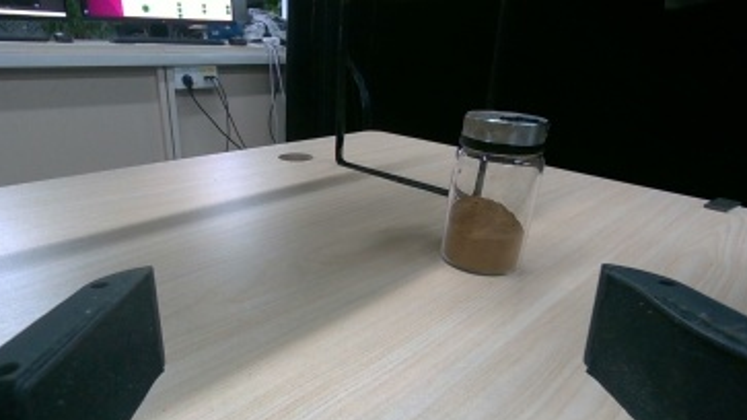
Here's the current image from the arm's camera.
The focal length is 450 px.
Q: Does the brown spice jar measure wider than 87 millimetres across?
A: No
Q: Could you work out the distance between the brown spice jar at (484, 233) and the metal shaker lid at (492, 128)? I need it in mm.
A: 72 millimetres
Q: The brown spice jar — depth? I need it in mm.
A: 310 millimetres
